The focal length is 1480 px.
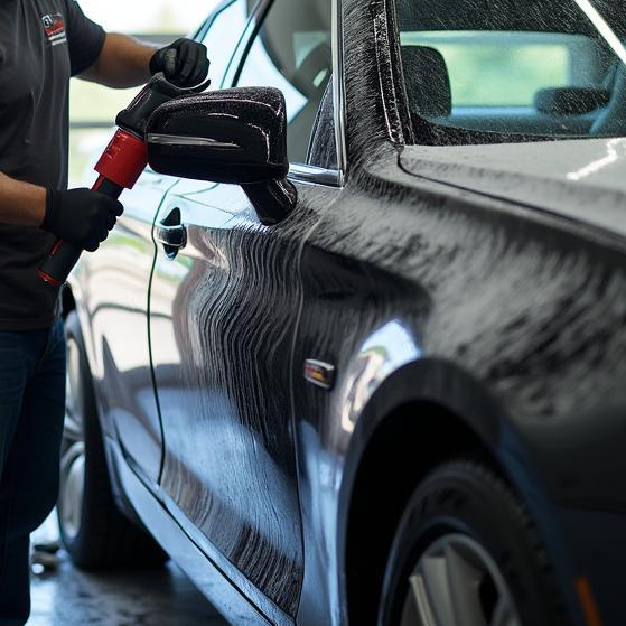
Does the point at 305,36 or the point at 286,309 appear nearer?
the point at 286,309

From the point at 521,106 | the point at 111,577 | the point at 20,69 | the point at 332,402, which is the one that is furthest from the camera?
the point at 111,577

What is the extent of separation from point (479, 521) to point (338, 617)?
1.70 feet

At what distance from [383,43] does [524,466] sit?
3.67 ft

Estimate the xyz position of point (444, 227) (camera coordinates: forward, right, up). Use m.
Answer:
(1.81, 0.16, 0.10)

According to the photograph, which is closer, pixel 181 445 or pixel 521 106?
pixel 521 106

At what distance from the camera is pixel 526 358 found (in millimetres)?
1467

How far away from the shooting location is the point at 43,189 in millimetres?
2683

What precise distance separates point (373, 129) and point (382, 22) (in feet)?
0.83

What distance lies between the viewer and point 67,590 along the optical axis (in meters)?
4.16

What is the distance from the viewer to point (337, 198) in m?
2.22

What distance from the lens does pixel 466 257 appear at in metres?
1.71

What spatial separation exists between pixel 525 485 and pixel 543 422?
2.9 inches

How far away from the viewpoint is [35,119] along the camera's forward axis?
289cm

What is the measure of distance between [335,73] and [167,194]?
869 millimetres

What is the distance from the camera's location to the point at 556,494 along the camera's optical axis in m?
1.38

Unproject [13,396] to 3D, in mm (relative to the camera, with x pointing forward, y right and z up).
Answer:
(2862, -583, -164)

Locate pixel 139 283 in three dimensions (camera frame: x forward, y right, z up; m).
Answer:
(3.21, -0.38, 0.06)

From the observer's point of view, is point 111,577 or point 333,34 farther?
point 111,577

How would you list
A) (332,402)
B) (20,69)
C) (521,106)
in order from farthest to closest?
(20,69) → (521,106) → (332,402)

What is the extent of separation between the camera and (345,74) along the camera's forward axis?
2368mm

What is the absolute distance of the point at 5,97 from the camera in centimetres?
280

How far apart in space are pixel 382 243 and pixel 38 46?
127 centimetres
